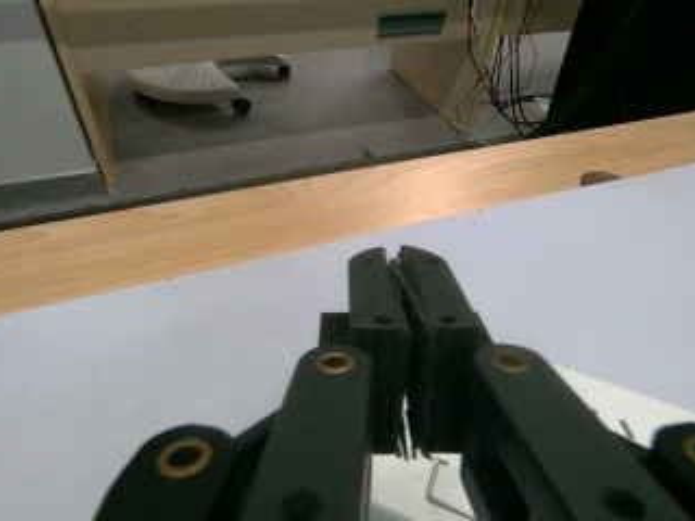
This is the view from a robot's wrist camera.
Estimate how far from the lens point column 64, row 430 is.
Depth: 19.4 cm.
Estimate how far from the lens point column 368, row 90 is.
Depth: 188.4 cm.
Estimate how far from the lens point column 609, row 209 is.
Depth: 32.9 cm.
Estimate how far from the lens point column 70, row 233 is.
Depth: 30.9 cm.
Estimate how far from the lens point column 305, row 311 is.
Depth: 24.8 cm.
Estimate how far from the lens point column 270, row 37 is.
Depth: 123.3 cm.
